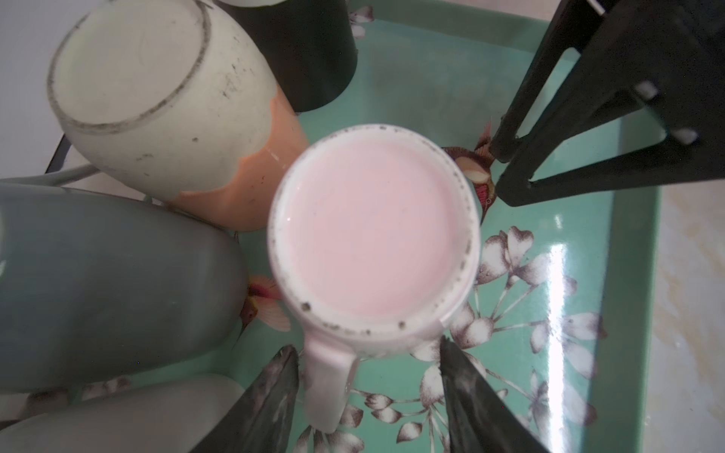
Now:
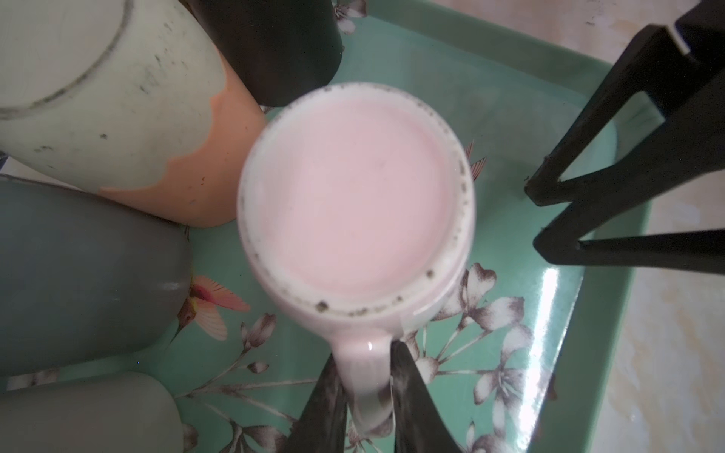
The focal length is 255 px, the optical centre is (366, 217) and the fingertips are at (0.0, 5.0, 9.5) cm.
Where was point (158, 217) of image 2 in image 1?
[213, 223]
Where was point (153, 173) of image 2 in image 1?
[228, 173]
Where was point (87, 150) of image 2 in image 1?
[180, 155]
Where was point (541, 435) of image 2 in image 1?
[599, 371]
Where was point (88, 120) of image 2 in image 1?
[184, 126]
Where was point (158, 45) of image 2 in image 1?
[233, 56]
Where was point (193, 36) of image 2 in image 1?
[253, 47]
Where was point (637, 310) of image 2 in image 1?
[665, 249]
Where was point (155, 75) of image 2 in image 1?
[233, 81]
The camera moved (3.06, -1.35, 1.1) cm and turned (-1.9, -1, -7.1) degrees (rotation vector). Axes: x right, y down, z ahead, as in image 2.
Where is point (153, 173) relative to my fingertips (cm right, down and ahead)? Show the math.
In image 1: (228, 173)
Lens distortion: small
With the camera's turn undone = (228, 173) rotated by (1.9, 1, 7.1) degrees = (240, 148)
Shift in x = 240 − 153 = 87 px
Pixels from centre = 240 − 366 = -126 px
Depth = (focal length × move right − pixels from centre × move ahead) / shift = (255 × 3.06 − (-126) × 1.1) / 87 = (780.3 − (-138.6)) / 87 = 918.9 / 87 = 10.6 cm
Right of the camera = (x − centre x) × depth / focal length = (153 − 366) × 10.6 / 255 = -8.9 cm
Down from the camera = (y − centre y) × depth / focal length = (173 − 217) × 10.6 / 255 = -1.8 cm
Offset = (right, down, depth) − fingertips = (-8.9, -1.8, 10.6) − (0.0, 5.0, 9.5) = (-8.9, -6.8, 1.1) cm
Between the fingers? no
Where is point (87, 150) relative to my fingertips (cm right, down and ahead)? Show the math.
In image 1: (180, 155)
Lens distortion: small
With the camera's turn undone = (180, 155) rotated by (1.9, 1, 7.1) degrees = (194, 125)
Shift in x = 194 − 87 = 107 px
Pixels from centre = 194 − 366 = -172 px
Depth = (focal length × move right − pixels from centre × move ahead) / shift = (255 × 3.06 − (-172) × 1.1) / 107 = (780.3 − (-189.2)) / 107 = 969.5 / 107 = 9.1 cm
Right of the camera ≈ -10.0 cm
Down from the camera ≈ -2.2 cm
Offset = (right, down, depth) − fingertips = (-10.0, -2.2, 9.1) − (0.0, 5.0, 9.5) = (-10.0, -7.2, -0.4) cm
Between the fingers? no
